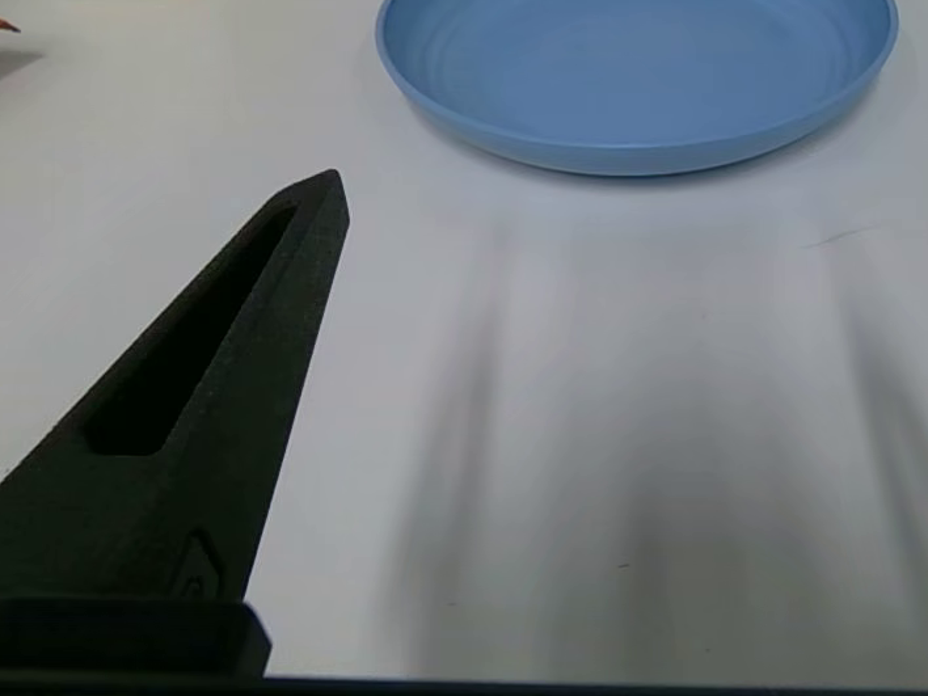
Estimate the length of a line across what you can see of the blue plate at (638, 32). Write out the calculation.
Physical size ≈ 19.6 cm
Opposite edges: (375, 40), (895, 40)
Size in the image = 895 - 375 = 520 px
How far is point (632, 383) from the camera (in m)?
0.227
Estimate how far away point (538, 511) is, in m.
0.199
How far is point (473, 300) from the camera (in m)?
0.253
